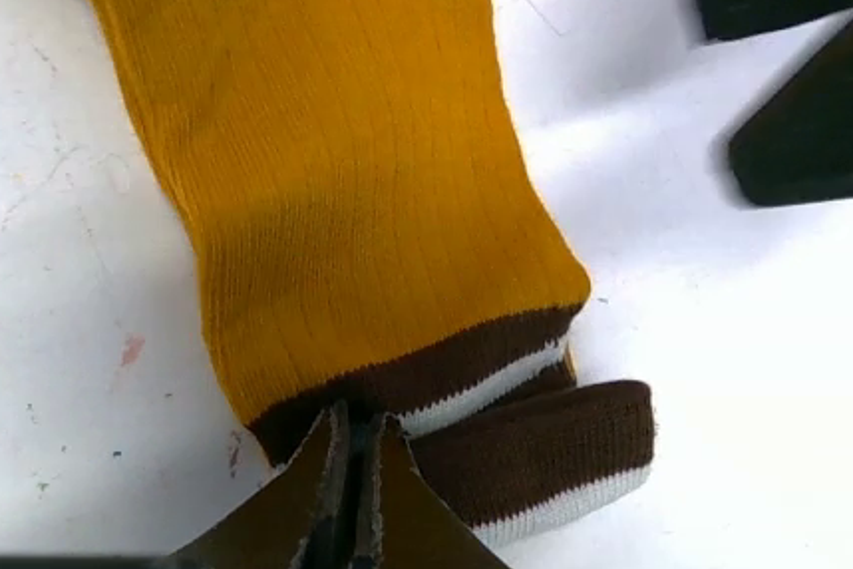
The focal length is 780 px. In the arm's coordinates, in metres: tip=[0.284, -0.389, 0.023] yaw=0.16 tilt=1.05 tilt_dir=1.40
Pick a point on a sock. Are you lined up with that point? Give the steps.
Sock: pixel (291, 2)
Going straight down, the gripper lands at: (340, 427)
Offset right in the image ≈ -0.017 m
Offset up in the image ≈ 0.082 m
Image right, in the arm's axes = (cos(yaw), sin(yaw)) = (cos(0.16), sin(0.16)) = (0.987, 0.159)
Image up, in the arm's axes = (-sin(yaw), cos(yaw)) = (-0.159, 0.987)
Move = offset right × image right + offset up × image up = -0.017 × (0.987, 0.159) + 0.082 × (-0.159, 0.987) = (-0.030, 0.078) m
New position = tip + move = (0.284, -0.389) + (-0.030, 0.078) = (0.254, -0.311) m
Distance to move = √((-0.030)² + 0.078²) = 0.084 m
Lined up (within 0.02 m)? 0.084 ≥ 0.02, so no
